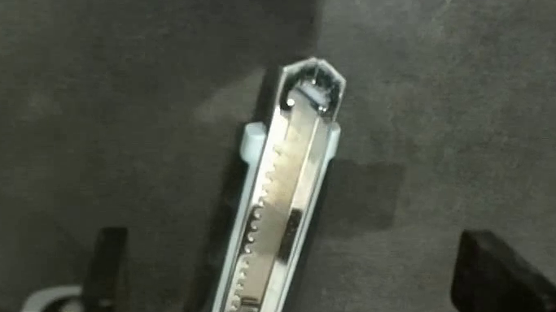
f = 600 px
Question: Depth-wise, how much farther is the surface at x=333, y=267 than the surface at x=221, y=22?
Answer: 0.046 m

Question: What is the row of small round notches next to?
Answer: The notches run alongside the flat metal strip in the middle of the cutter.

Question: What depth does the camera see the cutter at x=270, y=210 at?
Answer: 0.218 m

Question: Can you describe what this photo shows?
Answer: A box cutter with a metal channel and a pale casing lies at a slant on a plain, dark surface. Blurry dark gripper parts show at the lower left and lower right edges, and soft shadows fall around the cutter.

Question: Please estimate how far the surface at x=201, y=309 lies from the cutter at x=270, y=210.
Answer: 0.062 m

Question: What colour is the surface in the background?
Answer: Dark grey

